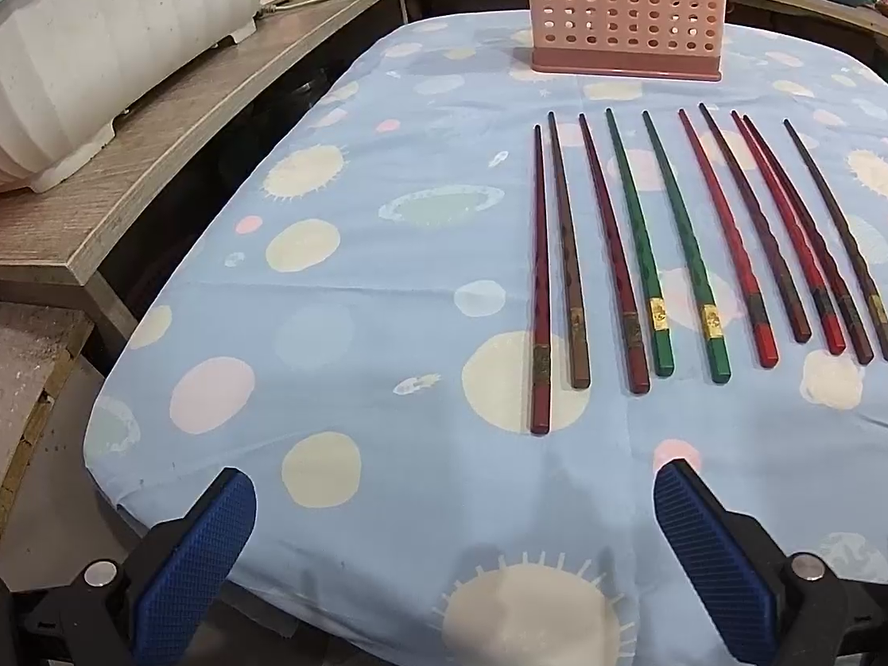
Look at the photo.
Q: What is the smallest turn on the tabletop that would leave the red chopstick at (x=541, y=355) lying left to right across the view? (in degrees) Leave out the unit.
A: 82
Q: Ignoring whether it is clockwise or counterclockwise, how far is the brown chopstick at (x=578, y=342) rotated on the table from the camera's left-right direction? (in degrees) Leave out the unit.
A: 84
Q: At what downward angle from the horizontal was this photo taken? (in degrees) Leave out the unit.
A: 51
